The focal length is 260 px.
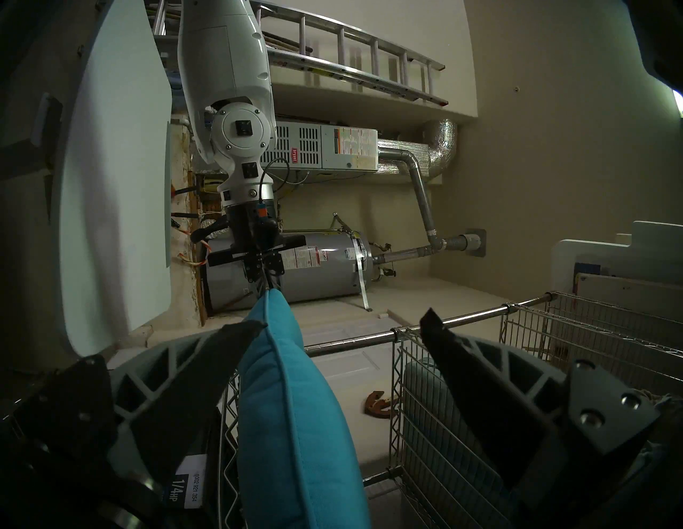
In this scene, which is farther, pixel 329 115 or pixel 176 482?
pixel 329 115

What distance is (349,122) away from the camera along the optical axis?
2.576 metres

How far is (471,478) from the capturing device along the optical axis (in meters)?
0.387

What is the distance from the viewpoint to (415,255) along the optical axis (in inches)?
102.96

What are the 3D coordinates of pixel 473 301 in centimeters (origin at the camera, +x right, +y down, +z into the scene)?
(124.0, 39.8, 226.1)

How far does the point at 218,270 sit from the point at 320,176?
115.5 cm

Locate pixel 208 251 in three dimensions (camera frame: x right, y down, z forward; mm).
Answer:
(-937, -50, 1835)

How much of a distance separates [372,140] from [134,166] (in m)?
1.945

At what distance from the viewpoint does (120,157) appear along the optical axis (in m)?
0.396

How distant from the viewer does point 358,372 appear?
133.8 cm

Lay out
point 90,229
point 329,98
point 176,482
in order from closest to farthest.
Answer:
point 176,482 → point 90,229 → point 329,98

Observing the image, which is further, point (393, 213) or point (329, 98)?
point (393, 213)

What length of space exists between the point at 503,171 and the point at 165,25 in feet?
9.578

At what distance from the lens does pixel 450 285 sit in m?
2.802

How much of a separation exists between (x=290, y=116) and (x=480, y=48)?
2.037 meters

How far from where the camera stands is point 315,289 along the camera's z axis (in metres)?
2.276

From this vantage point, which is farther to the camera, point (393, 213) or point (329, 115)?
point (393, 213)

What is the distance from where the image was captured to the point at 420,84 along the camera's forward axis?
213.8cm

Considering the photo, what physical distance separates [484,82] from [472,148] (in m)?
0.660

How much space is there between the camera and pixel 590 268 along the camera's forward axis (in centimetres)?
70.9

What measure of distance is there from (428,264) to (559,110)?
2.117m

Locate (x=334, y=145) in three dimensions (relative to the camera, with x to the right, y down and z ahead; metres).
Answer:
(-0.021, -0.878, 1.992)

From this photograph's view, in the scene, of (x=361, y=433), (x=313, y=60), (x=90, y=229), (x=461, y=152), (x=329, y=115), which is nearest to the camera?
(x=90, y=229)
